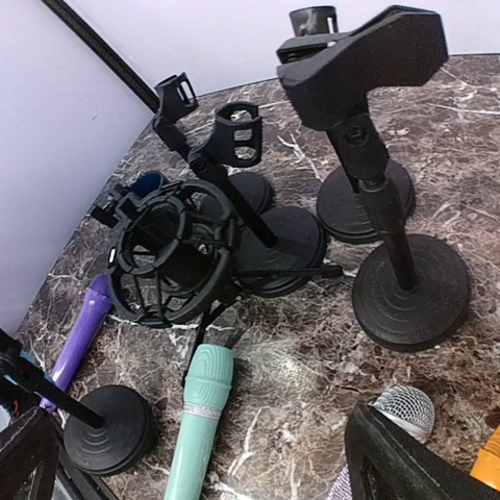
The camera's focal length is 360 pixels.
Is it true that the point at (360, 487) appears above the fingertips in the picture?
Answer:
No.
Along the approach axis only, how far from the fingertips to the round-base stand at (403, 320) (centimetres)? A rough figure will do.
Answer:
That'd be 14cm.
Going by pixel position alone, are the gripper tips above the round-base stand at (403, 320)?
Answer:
No.
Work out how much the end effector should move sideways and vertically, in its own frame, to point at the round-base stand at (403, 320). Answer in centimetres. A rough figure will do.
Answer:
The gripper should go 16cm right and 7cm down.
